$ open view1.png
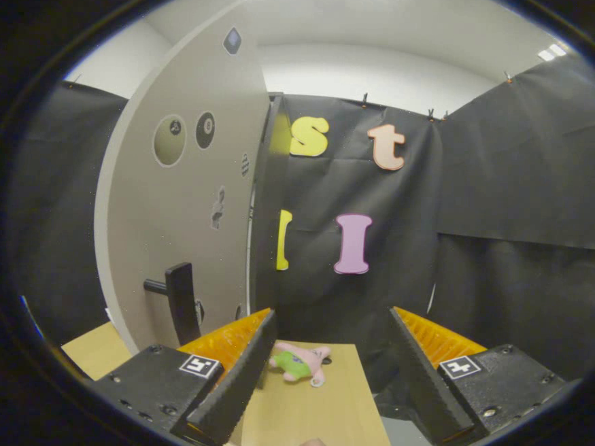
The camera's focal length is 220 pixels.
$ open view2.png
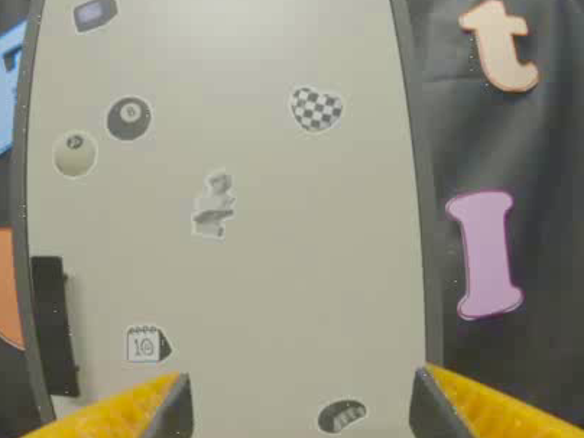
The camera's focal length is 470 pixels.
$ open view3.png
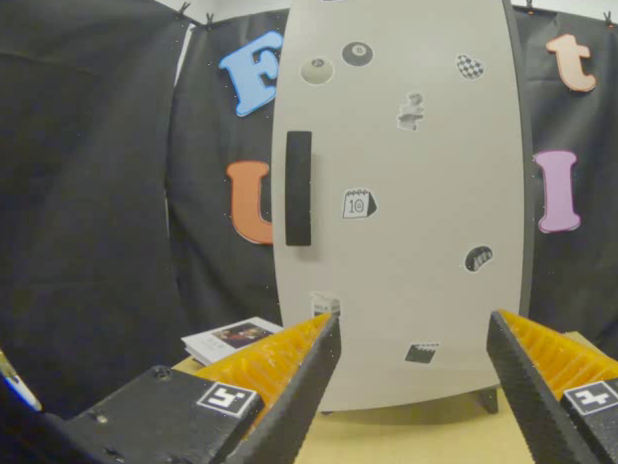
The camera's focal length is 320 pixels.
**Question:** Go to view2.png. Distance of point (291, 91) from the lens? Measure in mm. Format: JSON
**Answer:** {"result_mm": 420}

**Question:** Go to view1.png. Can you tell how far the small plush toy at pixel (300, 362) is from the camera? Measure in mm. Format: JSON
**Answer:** {"result_mm": 601}

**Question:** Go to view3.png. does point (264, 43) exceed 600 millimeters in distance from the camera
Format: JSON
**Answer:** {"result": true}

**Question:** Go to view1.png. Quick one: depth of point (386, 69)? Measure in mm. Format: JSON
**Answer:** {"result_mm": 868}

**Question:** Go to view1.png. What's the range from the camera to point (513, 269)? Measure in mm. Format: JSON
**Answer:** {"result_mm": 420}

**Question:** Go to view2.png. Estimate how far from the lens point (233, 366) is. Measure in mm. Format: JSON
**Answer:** {"result_mm": 405}

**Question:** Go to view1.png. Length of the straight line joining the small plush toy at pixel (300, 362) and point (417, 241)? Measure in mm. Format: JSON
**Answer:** {"result_mm": 709}

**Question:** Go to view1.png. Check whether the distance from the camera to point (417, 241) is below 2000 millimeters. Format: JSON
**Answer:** {"result": true}

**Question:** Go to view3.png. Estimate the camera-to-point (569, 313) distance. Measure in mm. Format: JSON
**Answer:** {"result_mm": 799}

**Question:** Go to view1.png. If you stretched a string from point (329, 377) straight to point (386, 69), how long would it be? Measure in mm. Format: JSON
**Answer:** {"result_mm": 1715}

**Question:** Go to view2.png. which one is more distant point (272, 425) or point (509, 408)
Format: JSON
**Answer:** {"result": "point (272, 425)"}

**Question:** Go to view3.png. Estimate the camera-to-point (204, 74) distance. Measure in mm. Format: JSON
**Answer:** {"result_mm": 1201}

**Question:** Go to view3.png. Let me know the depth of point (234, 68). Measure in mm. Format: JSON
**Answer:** {"result_mm": 1162}

